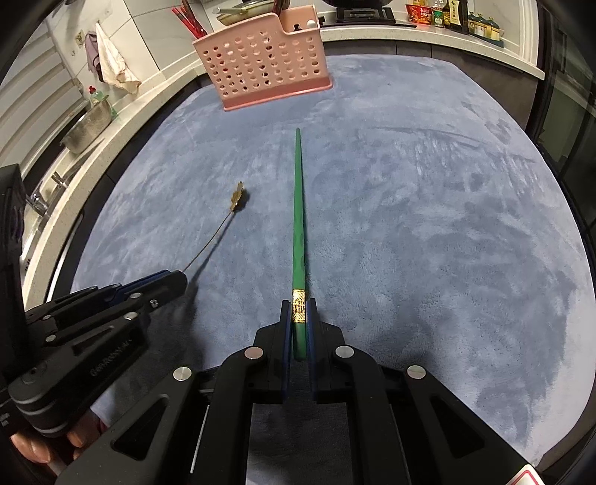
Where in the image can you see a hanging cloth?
(111,63)

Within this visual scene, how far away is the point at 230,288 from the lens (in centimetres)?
16.4

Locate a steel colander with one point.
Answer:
(87, 127)

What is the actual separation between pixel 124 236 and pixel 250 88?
0.281 meters

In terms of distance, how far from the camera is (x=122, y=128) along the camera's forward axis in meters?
0.363

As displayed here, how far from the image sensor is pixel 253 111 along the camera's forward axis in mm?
299

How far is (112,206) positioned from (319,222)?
0.358 meters

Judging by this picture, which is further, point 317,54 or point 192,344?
point 317,54

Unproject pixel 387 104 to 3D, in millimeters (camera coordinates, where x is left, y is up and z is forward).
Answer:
(-113, 187, 237)

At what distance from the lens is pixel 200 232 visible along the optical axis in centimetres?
19.9

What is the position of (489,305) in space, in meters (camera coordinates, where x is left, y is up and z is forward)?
(-0.125, -0.036, 0.111)

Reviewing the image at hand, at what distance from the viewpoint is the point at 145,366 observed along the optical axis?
0.147 m

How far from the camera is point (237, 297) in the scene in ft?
0.523

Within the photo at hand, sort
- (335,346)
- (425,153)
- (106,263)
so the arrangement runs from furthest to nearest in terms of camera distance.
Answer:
1. (106,263)
2. (425,153)
3. (335,346)

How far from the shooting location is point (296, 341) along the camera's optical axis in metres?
0.113

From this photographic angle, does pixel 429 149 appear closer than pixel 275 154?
Yes

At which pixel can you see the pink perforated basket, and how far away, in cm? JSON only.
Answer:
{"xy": [261, 63], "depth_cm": 24.8}

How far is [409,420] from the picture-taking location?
0.048 metres

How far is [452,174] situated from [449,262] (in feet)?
0.295

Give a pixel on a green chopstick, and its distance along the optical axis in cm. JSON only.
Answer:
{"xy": [298, 224], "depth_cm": 16.5}

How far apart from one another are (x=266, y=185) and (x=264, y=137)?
3.45 inches
